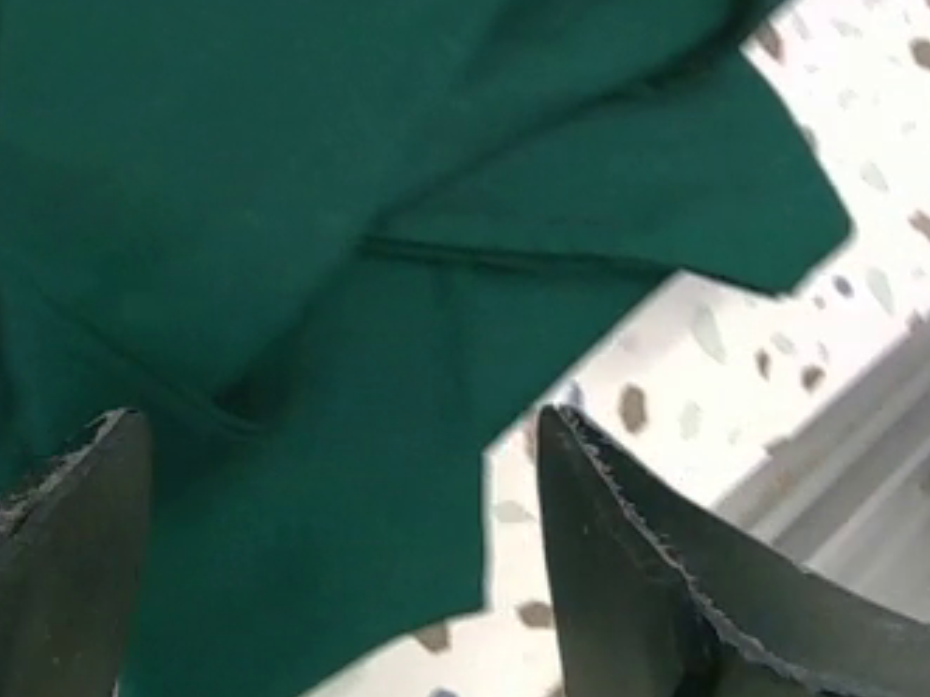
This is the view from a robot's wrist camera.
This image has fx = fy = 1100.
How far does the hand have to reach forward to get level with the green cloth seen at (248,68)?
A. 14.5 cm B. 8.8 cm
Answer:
B
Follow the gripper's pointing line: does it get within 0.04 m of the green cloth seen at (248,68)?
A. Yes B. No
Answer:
A
